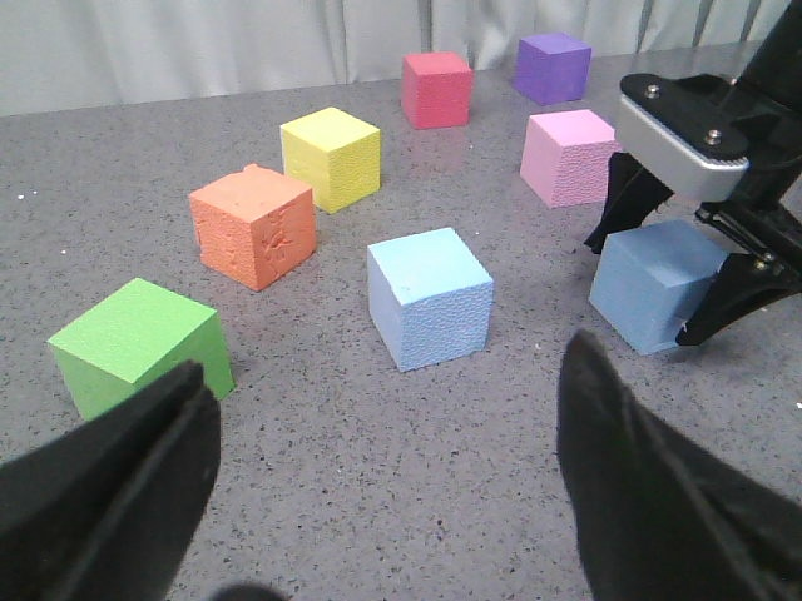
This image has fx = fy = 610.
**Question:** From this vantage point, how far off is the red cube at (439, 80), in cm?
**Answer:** In this image, the depth of the red cube at (439, 80) is roughly 62.8 centimeters.

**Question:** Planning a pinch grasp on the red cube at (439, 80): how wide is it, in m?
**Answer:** The real width of the red cube at (439, 80) is roughly 0.073 meters.

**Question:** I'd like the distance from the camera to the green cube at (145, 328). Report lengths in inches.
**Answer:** The distance from the camera to the green cube at (145, 328) is 12.7 inches.

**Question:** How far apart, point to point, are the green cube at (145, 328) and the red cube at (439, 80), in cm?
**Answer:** In the real scene, the green cube at (145, 328) and the red cube at (439, 80) are separated by 41.7 centimeters, point to point.

